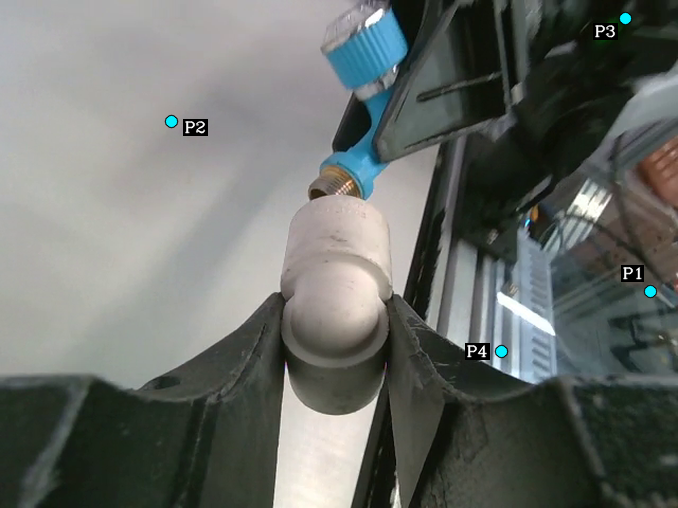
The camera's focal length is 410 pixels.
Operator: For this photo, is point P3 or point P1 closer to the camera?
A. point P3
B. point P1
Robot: A.
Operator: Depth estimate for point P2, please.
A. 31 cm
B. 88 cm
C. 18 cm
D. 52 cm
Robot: A.
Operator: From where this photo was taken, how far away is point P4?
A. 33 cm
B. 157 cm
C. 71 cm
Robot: A.
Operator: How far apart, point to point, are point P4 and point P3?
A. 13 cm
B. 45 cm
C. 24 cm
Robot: C.
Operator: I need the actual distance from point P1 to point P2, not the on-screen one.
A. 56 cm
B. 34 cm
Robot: A.
